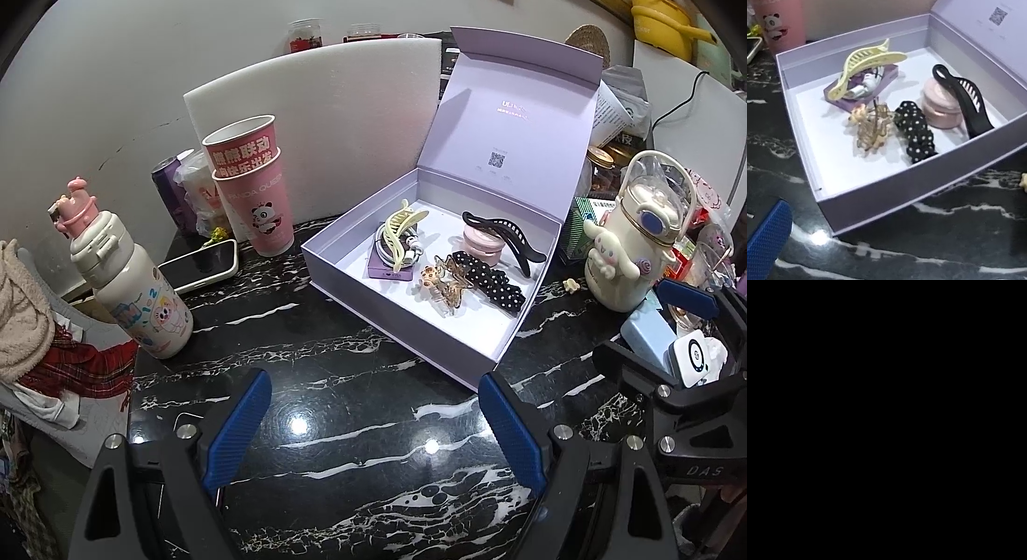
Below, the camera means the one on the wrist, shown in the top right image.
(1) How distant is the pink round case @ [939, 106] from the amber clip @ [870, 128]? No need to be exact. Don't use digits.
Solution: three inches
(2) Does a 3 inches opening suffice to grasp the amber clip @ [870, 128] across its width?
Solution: yes
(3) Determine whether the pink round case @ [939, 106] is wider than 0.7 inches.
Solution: yes
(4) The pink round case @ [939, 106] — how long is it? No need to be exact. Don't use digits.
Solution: two inches
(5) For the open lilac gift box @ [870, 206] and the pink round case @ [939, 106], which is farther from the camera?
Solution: the pink round case
